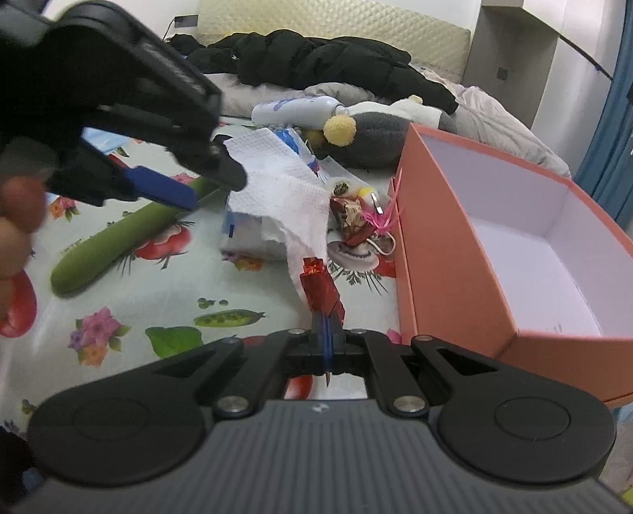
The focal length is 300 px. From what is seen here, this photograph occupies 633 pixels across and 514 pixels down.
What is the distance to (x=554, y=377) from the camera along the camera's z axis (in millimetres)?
117

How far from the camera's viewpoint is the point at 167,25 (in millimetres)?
1376

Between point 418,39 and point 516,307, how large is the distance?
1962 millimetres

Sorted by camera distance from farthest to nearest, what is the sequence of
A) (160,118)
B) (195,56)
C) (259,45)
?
(195,56)
(259,45)
(160,118)

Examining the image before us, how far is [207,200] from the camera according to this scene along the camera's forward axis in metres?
0.365

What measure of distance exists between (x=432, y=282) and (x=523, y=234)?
1.113ft

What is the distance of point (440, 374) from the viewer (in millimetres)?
67

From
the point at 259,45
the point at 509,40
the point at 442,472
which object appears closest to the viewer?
the point at 442,472

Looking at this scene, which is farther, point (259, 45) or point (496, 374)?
point (259, 45)

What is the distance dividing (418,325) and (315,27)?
194.6 centimetres

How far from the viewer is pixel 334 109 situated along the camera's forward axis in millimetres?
428

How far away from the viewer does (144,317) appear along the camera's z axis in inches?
8.63

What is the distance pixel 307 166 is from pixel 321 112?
0.187 metres

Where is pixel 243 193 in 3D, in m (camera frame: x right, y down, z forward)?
(-0.061, -0.052, 0.240)

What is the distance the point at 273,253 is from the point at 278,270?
0.017 meters

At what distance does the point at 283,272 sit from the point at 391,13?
1.978 metres

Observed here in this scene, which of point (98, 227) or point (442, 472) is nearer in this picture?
point (442, 472)

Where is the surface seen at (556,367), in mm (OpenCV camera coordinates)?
(123, 58, 111)

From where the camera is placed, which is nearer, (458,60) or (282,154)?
(282,154)

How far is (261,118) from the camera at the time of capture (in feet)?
1.755

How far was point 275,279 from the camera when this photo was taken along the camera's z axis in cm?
28.0

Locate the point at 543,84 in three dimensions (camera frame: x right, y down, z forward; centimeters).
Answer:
(147.9, -111.0, 129.2)

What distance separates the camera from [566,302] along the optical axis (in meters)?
0.300
